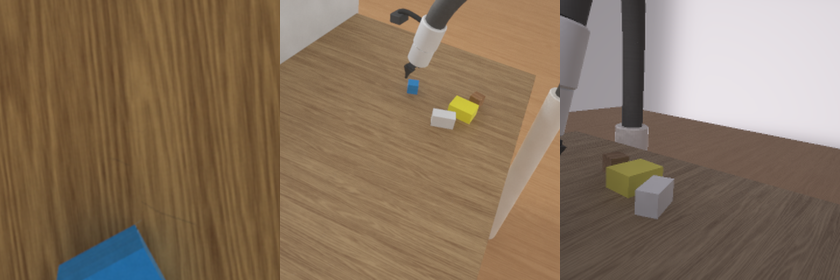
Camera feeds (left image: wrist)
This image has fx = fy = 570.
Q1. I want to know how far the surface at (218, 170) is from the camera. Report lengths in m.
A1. 0.208m, roughly.

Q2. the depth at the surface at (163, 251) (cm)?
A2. The surface at (163, 251) sits about 20.8cm away.

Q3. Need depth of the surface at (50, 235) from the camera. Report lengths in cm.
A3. Depth: 20.4cm.

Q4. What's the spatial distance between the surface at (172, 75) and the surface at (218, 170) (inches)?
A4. Roughly 1.5in.

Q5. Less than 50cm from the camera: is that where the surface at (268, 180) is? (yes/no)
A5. Yes.

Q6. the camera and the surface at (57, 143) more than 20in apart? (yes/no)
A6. No.

